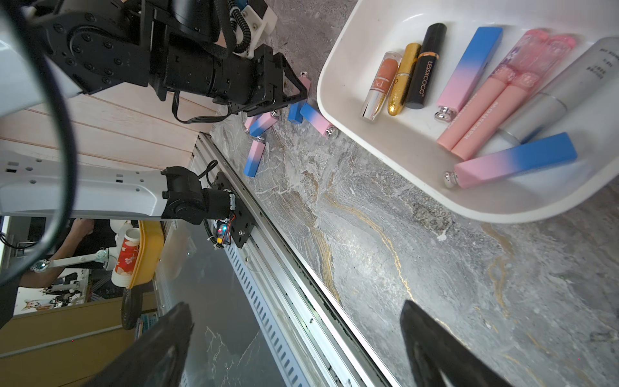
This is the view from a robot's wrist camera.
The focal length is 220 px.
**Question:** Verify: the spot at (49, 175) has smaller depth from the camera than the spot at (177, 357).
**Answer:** No.

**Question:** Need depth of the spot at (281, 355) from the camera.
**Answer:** That's 34.5 cm.

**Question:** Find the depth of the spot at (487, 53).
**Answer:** Maybe 20.0 cm.

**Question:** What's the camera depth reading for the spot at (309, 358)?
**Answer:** Estimated at 30.9 cm.

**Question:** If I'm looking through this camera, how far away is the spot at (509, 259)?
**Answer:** The spot at (509, 259) sits about 18.4 cm away.

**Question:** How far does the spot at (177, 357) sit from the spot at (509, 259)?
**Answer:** They're about 24.8 cm apart.

